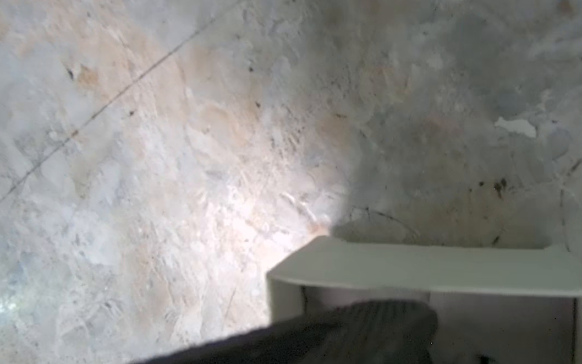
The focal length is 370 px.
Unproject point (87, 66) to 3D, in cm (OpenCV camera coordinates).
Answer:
(-6.5, -3.7, 14.4)

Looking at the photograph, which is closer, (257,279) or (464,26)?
(464,26)

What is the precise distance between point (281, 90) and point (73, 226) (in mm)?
88

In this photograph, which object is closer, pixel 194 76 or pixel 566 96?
pixel 566 96

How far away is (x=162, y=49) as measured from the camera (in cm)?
13.2

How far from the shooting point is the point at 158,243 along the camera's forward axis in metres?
0.141

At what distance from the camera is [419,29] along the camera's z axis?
3.91 inches

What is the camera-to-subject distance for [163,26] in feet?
0.431

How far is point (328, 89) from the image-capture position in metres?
0.112

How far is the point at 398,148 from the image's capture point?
106mm

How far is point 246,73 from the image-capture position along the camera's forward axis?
0.400 ft

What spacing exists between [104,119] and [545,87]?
141 millimetres

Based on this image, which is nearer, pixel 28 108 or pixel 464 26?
pixel 464 26

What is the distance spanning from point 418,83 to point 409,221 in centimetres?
3.8

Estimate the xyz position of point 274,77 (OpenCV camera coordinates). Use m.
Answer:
(-0.004, -0.030, 0.119)

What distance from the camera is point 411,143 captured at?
0.104 metres

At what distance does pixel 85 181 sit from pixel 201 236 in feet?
0.152
